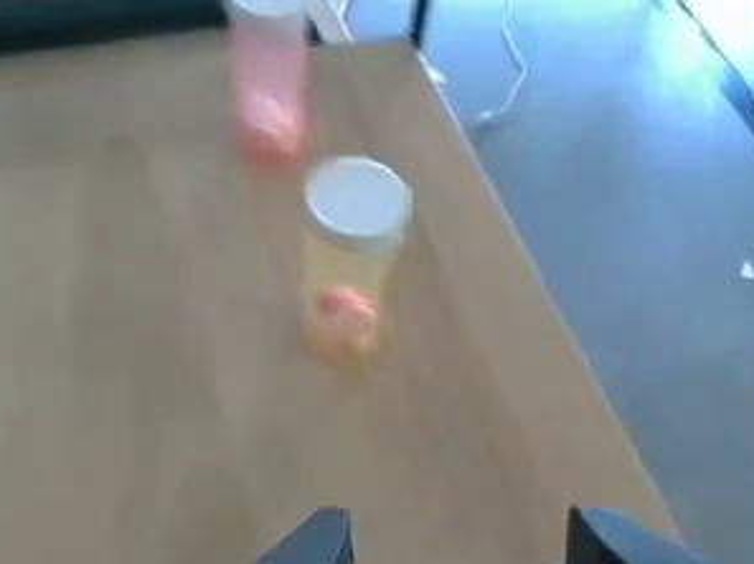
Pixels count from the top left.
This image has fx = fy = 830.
Q: Give your best guess for how wide the bottle seen at <359, 194> is.
A: From the image, the width of the bottle seen at <359, 194> is estimated at 2.5 centimeters.
Q: Let me know the depth of the bottle seen at <359, 194>.
A: In this image, the depth of the bottle seen at <359, 194> is roughly 21.1 centimeters.
